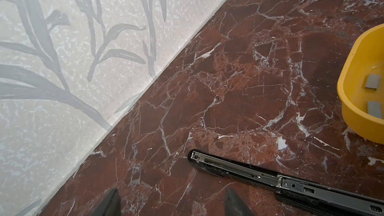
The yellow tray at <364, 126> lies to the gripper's right.
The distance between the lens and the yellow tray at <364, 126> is 0.218 meters.
